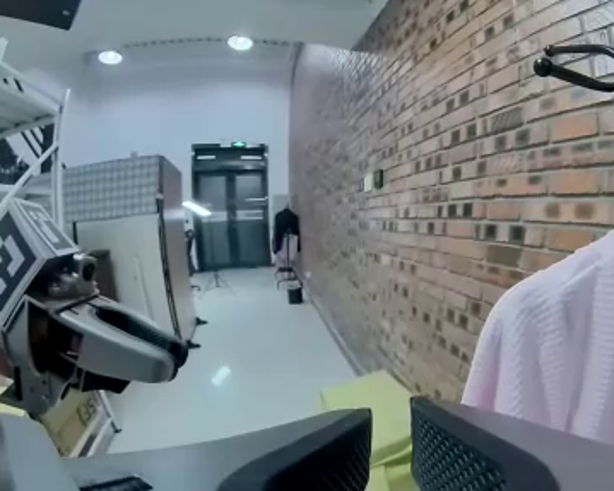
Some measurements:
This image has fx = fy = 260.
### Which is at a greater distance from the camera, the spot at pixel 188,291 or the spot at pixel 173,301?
The spot at pixel 188,291

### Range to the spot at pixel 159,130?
~4.75 meters

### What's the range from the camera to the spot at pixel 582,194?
~0.38 meters

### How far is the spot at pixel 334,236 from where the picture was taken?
~2.65 meters

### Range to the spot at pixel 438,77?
~0.91 meters

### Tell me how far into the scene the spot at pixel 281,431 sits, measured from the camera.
~0.07 meters

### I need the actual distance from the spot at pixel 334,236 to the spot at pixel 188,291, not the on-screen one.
~2.04 meters

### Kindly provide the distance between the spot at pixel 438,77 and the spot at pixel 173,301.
~2.84 meters

